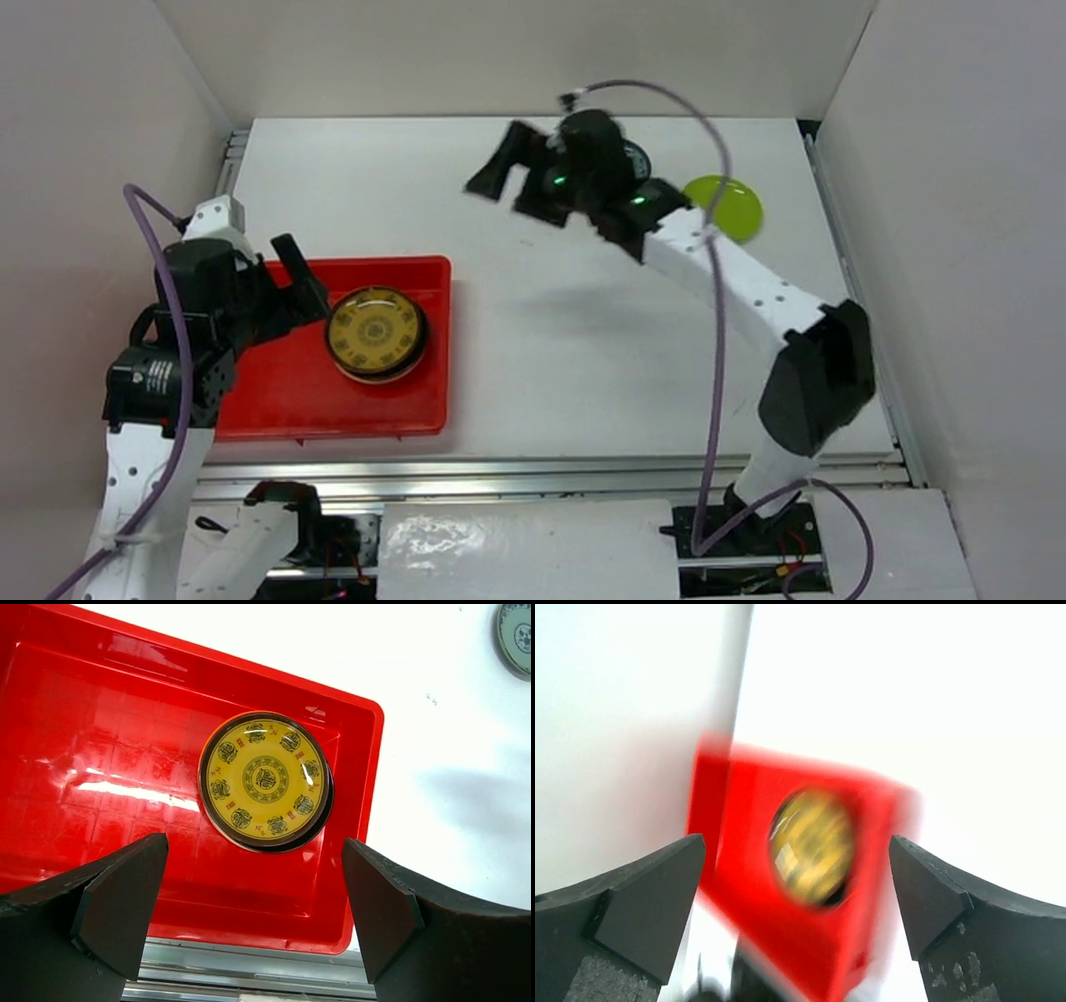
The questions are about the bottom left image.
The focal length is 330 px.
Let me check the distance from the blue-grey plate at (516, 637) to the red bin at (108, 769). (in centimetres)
Approx. 66.7 cm.
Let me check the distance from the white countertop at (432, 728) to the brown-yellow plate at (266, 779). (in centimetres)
Approx. 29.1 cm.
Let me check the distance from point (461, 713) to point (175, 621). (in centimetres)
Approx. 44.1 cm.
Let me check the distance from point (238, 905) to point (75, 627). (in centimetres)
Approx. 34.4 cm.
